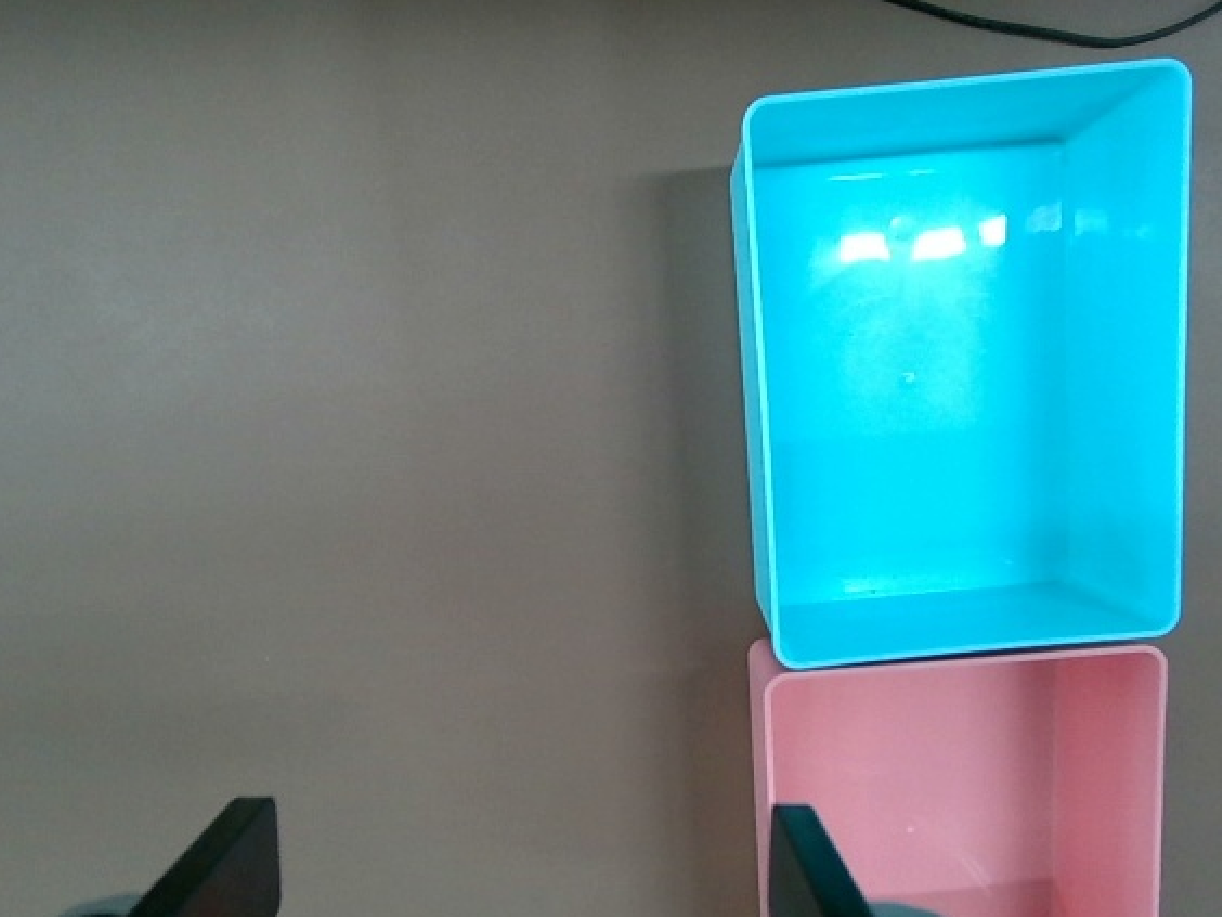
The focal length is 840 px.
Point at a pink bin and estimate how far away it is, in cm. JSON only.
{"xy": [986, 790], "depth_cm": 60.7}
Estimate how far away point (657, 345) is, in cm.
56.5
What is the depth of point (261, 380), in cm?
56.9
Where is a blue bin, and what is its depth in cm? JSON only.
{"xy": [963, 248], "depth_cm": 55.6}
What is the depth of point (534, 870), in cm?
61.9
